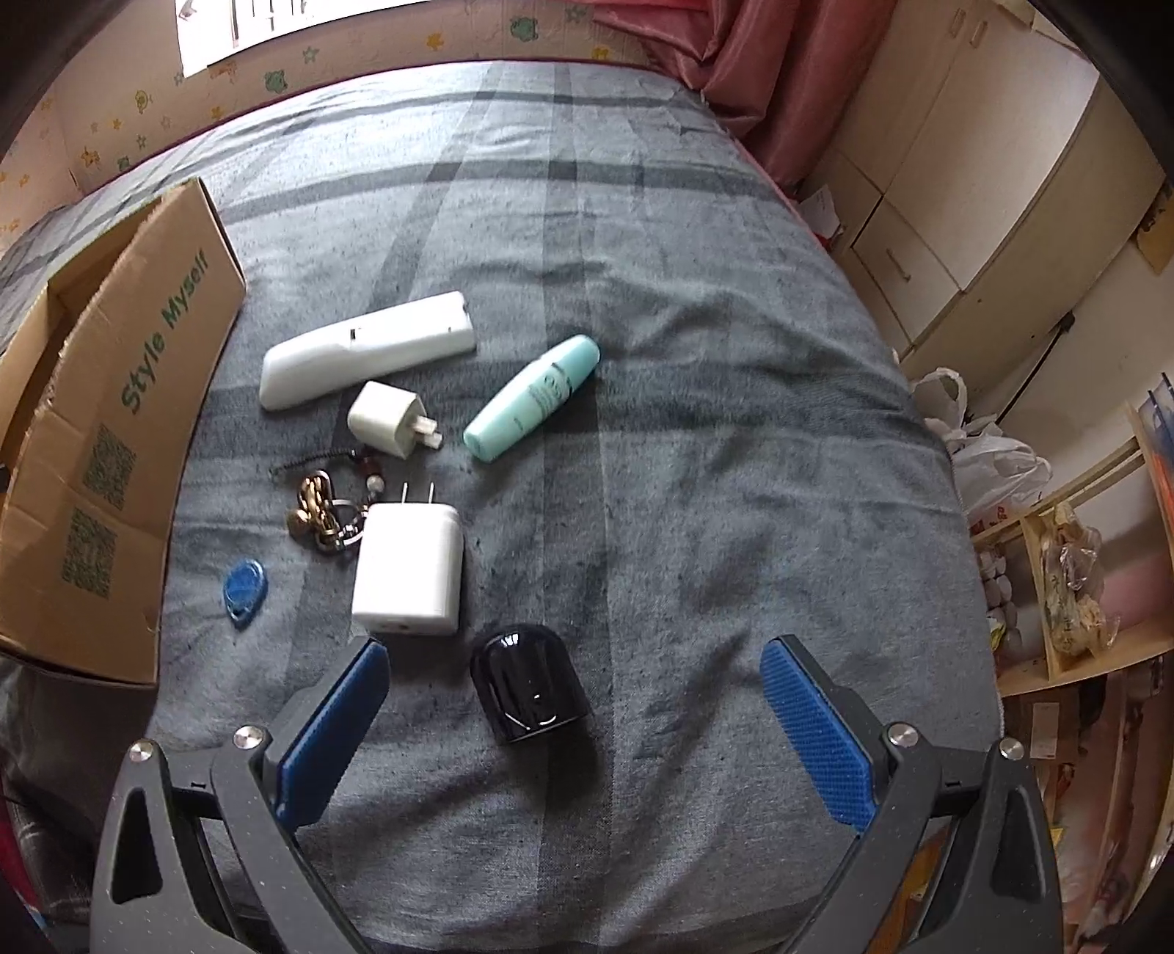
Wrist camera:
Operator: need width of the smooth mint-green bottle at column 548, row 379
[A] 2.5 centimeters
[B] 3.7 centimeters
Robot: [A]
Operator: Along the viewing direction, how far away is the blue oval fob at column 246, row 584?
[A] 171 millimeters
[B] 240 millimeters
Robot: [A]
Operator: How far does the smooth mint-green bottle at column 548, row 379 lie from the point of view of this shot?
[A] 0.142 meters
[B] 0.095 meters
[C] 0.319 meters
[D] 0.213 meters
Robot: [D]
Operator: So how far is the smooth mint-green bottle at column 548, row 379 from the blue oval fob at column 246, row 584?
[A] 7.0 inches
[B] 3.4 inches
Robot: [A]
